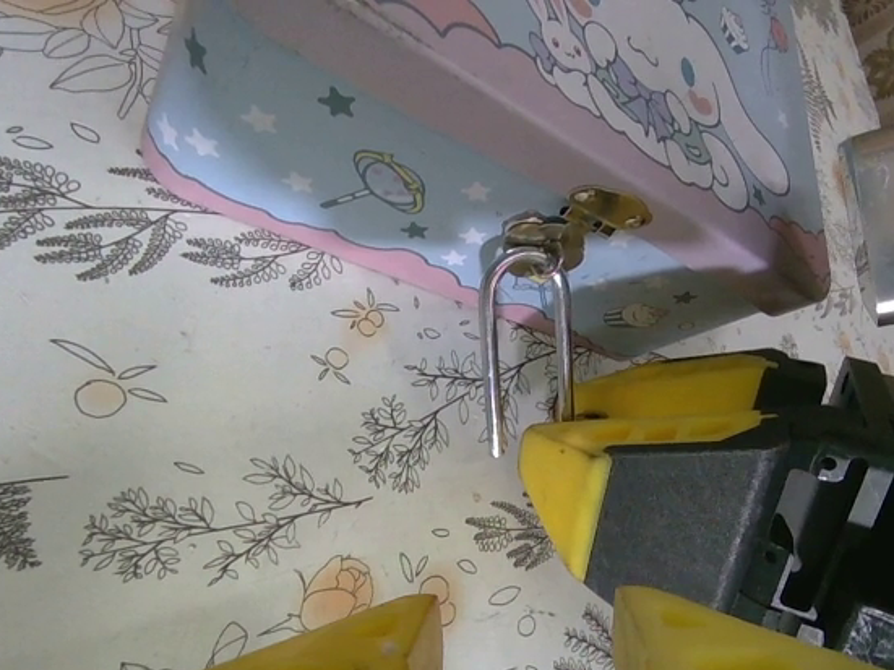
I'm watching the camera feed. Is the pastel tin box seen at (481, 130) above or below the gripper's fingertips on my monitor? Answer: above
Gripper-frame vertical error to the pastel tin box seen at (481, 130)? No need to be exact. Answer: 6cm up
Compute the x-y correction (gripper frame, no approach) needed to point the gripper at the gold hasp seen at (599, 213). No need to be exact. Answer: 2cm right, then 5cm up
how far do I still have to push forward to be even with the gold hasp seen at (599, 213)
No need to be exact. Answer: 7cm
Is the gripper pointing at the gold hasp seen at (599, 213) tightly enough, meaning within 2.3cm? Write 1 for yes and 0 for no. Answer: 0
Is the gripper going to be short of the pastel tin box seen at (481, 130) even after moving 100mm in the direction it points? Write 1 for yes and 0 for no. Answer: 0
